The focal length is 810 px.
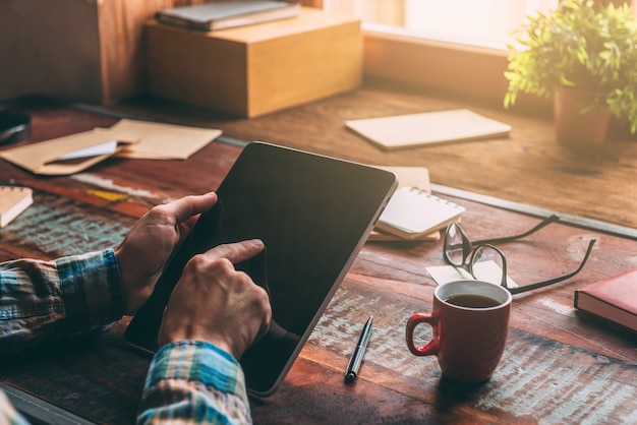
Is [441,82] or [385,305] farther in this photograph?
[441,82]

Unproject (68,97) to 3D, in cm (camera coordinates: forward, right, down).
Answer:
(219, -67, -31)

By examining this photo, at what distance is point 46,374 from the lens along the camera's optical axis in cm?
93

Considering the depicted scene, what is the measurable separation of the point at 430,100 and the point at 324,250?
124cm

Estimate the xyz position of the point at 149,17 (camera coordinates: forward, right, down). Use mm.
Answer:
(2180, -455, -524)

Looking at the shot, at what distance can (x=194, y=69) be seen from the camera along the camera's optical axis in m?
2.08

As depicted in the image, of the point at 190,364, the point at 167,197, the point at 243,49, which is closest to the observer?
the point at 190,364

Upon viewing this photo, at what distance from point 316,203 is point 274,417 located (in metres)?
0.29

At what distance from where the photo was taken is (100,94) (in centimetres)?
213

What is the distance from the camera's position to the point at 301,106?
210 centimetres

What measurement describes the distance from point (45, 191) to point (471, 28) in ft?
4.08

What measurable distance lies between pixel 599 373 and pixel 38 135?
1.38 metres

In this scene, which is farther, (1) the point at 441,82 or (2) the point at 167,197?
(1) the point at 441,82

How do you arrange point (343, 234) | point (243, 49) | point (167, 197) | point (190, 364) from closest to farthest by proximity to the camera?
point (190, 364) → point (343, 234) → point (167, 197) → point (243, 49)

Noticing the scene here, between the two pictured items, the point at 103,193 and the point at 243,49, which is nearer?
the point at 103,193

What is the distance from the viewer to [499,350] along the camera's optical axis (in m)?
0.88

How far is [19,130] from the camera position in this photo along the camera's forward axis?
5.93ft

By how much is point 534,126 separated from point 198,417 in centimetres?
139

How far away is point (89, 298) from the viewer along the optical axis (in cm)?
100

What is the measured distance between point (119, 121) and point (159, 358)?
1.24 meters

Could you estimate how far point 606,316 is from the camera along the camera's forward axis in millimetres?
1022

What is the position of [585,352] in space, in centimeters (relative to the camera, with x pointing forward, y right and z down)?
(96, 32, 17)

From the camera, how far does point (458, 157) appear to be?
170cm
